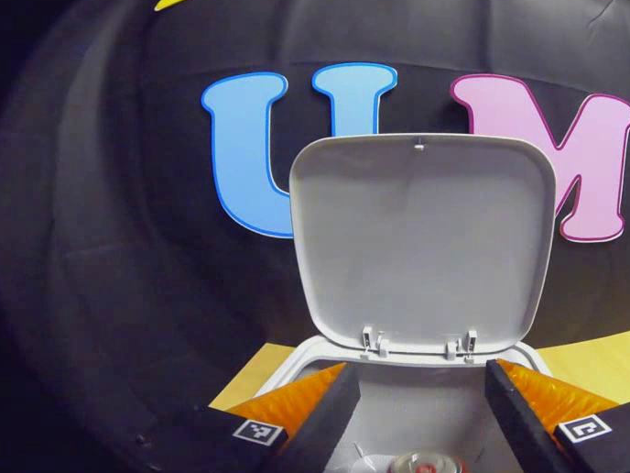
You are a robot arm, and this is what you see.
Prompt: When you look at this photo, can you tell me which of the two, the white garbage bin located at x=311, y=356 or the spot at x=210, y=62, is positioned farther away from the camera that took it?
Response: The farther one is the spot at x=210, y=62.

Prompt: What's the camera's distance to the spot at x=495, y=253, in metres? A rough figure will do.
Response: Looks like 0.18 metres.

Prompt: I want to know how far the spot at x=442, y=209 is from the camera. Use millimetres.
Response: I'd estimate 184 millimetres.

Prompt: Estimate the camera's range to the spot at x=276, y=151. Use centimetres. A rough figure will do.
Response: Maybe 46 centimetres.

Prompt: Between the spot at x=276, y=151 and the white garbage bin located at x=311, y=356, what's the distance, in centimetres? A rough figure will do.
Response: Close to 36 centimetres.

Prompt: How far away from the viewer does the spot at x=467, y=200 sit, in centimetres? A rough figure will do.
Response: Somewhere near 18 centimetres.

